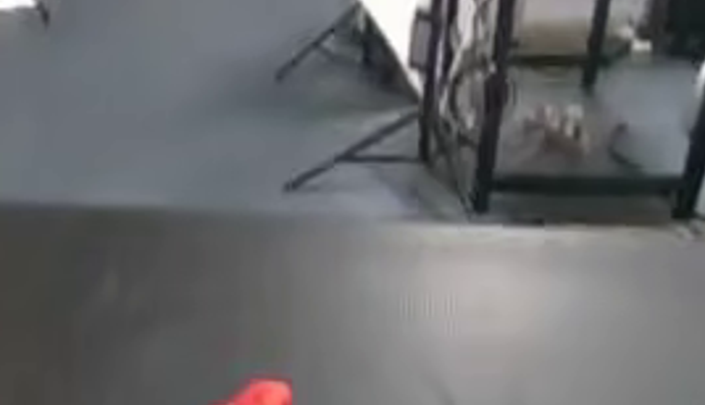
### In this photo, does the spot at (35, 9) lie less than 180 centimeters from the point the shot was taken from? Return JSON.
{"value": false}

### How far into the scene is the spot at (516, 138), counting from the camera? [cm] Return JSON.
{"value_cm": 282.1}

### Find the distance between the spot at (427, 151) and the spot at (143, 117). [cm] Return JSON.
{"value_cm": 117.4}

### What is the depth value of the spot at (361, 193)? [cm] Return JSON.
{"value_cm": 250.7}

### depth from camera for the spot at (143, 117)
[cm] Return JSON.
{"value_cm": 309.3}

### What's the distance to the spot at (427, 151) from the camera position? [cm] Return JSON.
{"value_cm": 240.2}

